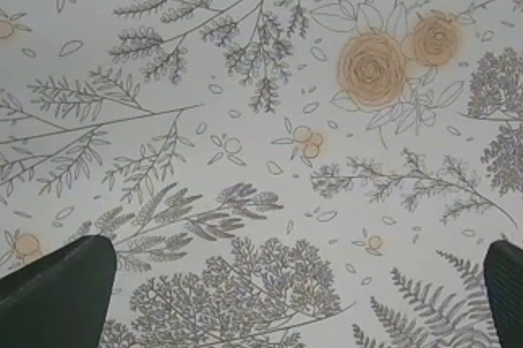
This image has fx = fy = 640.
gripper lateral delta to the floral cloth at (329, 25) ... Right by 1.5 centimeters.
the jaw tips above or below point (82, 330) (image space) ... Above.
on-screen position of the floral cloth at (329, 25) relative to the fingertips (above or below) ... Above.
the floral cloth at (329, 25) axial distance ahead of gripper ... 18.7 centimeters.
